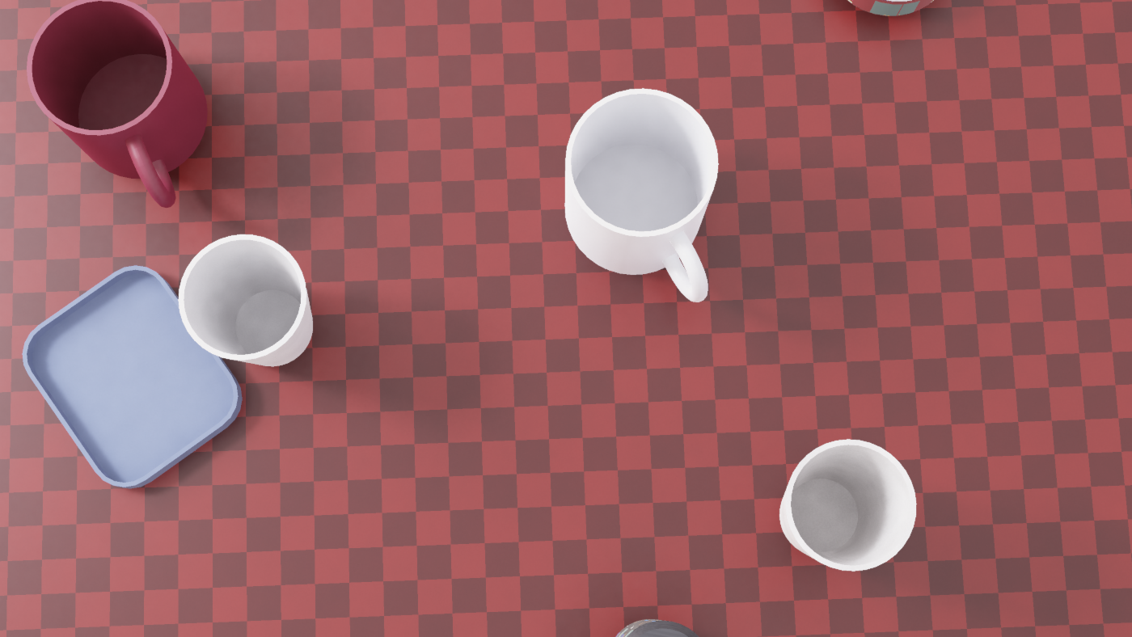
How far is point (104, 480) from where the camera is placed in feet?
3.39

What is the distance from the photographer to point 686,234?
1.00 metres

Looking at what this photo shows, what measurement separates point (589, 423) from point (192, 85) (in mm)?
324

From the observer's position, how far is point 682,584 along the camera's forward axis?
3.409 feet

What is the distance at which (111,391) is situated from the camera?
41.53 inches

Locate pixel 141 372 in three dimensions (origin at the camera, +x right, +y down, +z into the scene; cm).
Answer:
(-26.6, 3.4, 105.7)

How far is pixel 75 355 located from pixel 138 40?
0.662 feet

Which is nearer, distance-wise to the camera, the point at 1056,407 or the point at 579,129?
the point at 579,129

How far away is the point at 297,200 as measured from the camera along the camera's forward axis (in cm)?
107.9

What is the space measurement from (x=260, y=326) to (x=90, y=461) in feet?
0.43

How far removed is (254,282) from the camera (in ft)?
3.43

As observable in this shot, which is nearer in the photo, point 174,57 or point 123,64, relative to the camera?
point 174,57

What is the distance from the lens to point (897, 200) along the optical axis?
1.08 m

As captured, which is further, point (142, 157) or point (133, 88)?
point (133, 88)

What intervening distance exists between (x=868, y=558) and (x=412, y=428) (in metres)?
0.29

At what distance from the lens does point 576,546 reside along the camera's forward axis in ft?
3.42

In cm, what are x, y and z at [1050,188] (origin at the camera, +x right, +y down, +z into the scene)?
(31.1, -8.3, 108.2)
